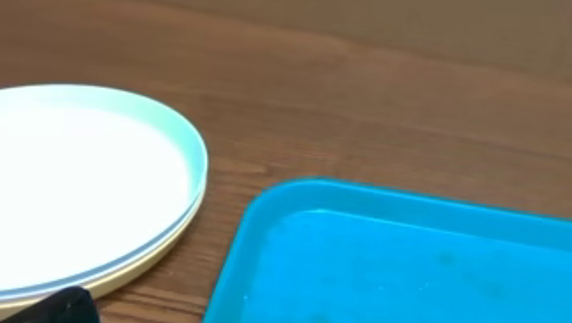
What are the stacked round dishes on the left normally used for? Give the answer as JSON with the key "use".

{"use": "serving or holding food"}

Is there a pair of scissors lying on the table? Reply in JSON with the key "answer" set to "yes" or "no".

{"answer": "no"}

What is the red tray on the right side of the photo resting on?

The tray on the right is blue, not red, and it rests on a brown wooden surface.

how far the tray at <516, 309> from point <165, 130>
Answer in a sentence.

The distance is about 0.243 m.

